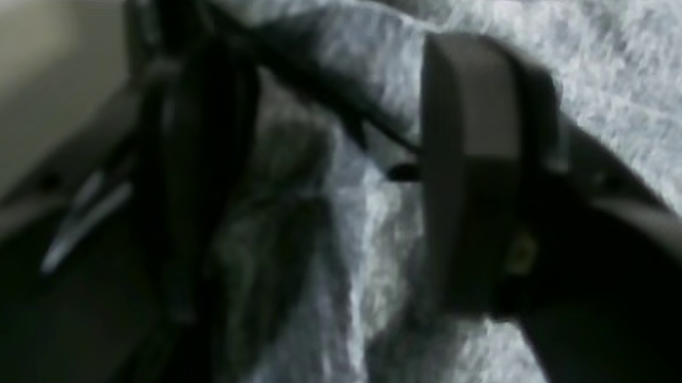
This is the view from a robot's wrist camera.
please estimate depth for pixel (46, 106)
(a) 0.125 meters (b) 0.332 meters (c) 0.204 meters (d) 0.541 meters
a
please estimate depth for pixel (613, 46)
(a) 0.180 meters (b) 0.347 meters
a
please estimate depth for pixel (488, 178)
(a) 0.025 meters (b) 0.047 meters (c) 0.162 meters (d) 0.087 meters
d
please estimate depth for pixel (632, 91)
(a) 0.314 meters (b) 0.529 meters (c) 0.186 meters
c
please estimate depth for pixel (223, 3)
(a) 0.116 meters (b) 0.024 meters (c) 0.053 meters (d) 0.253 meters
a
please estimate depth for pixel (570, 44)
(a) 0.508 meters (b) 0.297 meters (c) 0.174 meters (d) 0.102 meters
c
